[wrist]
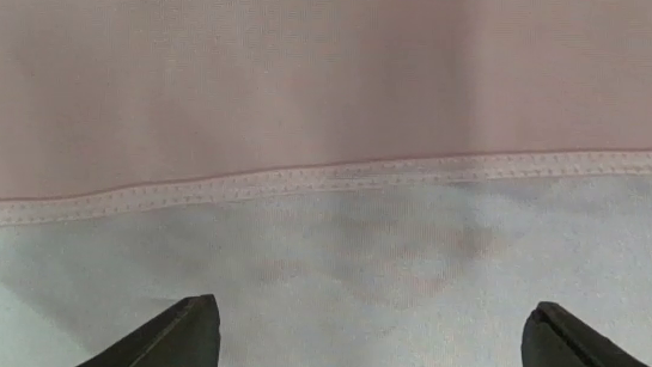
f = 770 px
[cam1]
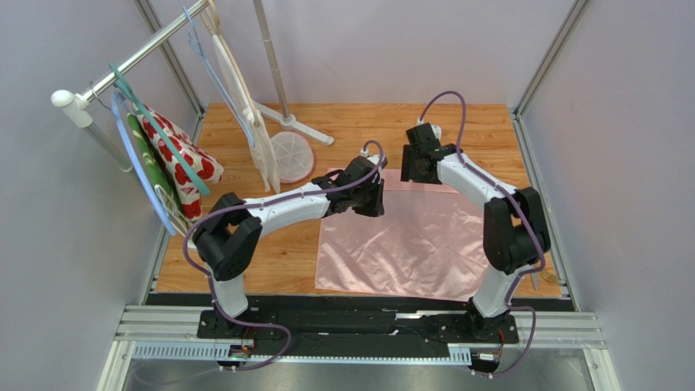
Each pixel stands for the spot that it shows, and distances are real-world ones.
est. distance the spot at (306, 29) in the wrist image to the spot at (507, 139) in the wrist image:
0.063 m
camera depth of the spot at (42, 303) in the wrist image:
0.232 m
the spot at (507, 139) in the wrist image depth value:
0.214 m
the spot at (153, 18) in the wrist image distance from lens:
0.213 m
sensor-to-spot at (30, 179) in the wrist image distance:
0.225 m
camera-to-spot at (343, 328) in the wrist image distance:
0.229 m
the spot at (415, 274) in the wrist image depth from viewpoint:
0.224 m
